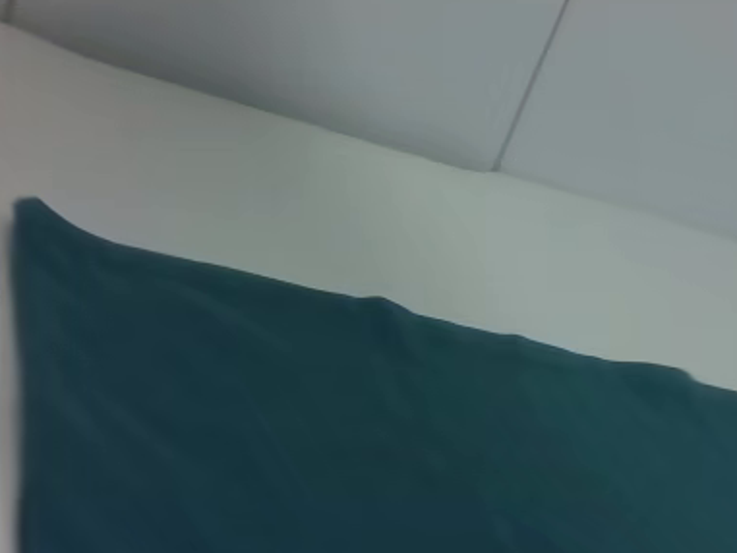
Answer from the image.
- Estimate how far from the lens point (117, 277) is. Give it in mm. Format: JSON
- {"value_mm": 514}
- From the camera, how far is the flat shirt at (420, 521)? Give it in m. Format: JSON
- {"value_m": 0.425}
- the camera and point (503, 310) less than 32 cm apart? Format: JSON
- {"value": false}
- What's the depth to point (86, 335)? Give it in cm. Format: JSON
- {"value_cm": 45.7}
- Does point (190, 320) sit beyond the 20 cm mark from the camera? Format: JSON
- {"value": true}
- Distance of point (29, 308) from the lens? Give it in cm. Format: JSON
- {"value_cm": 46.1}
